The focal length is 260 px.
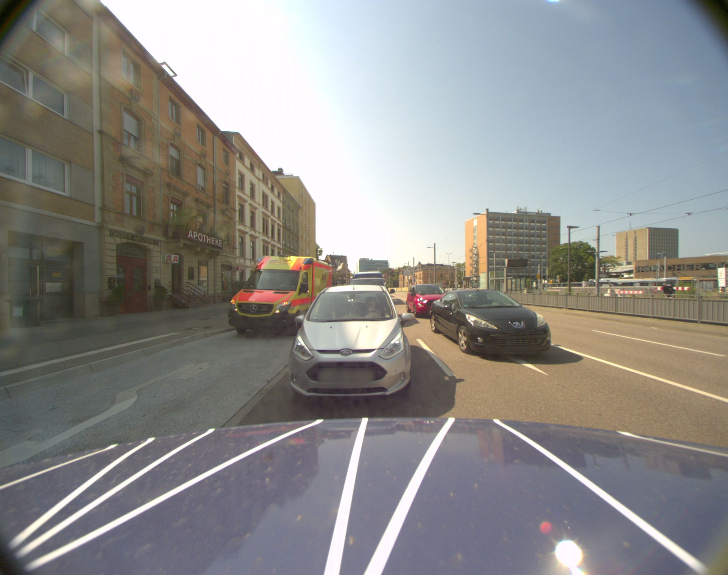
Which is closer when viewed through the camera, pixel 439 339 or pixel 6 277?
pixel 439 339

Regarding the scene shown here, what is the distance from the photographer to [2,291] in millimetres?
9328

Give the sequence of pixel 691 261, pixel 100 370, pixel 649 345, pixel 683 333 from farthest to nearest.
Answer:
pixel 691 261 → pixel 683 333 → pixel 649 345 → pixel 100 370

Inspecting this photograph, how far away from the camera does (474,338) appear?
16.8 ft

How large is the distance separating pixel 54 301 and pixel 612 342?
69.8ft

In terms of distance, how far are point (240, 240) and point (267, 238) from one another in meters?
5.94

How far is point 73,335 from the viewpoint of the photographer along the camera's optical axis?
27.3 feet

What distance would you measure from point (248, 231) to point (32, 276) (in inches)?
739

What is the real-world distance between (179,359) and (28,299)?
10.8 metres

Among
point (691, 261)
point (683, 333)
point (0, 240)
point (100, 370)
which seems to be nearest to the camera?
point (100, 370)

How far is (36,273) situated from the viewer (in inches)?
420

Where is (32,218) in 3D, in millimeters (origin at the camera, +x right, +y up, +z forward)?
(-13240, 2861, 10172)

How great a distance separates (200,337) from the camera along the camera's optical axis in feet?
24.6

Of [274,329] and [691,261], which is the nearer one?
[274,329]

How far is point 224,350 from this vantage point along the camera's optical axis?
647 centimetres

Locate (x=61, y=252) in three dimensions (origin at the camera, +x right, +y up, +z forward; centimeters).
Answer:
(-1379, 172, 1158)

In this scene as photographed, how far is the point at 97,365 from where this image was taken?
4773 mm

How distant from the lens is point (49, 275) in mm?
11143

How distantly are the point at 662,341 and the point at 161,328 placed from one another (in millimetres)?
16991

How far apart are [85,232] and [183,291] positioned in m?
5.68

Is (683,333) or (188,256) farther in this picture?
(188,256)

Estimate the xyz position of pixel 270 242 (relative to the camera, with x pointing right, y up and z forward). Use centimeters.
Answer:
(-1243, 623, 3330)

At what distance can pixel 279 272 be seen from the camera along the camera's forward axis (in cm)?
865
